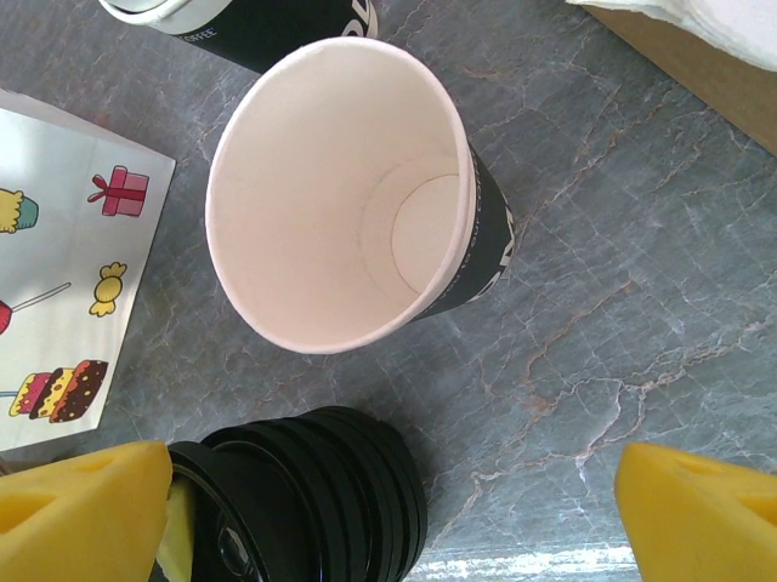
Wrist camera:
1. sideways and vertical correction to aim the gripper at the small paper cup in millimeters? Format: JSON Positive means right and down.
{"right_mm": -22, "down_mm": -22}
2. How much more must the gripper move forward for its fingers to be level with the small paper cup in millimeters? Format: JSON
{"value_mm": 119}
